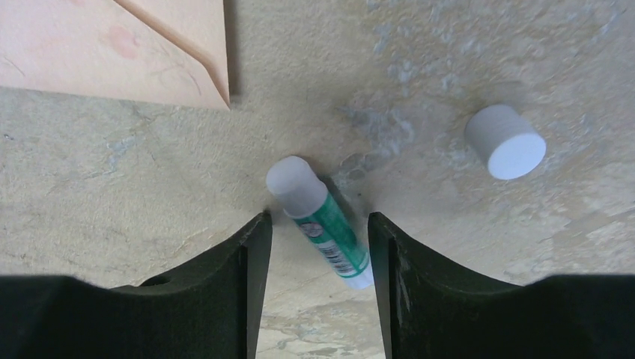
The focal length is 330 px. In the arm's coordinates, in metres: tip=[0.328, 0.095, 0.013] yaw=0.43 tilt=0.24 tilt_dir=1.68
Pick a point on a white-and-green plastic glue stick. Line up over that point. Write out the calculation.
White-and-green plastic glue stick: pixel (323, 226)
Going straight down, the gripper lands at: (319, 241)
Error right in the picture ~ 0.001 m
Error up in the picture ~ 0.017 m
Picture right, in the arm's axes = (cos(yaw), sin(yaw)) = (cos(0.43), sin(0.43)) = (0.909, 0.417)
Picture up, in the arm's axes = (-sin(yaw), cos(yaw)) = (-0.417, 0.909)
Move = error right * picture right + error up * picture up = 0.001 * (0.909, 0.417) + 0.017 * (-0.417, 0.909) = (-0.006, 0.016) m
Target = tip + move = (0.328, 0.095) + (-0.006, 0.016) = (0.322, 0.111) m
Distance to move = sqrt((-0.006)**2 + 0.016**2) = 0.017 m
Lined up to begin with (within 0.02 m)? 0.017 < 0.02, so yes
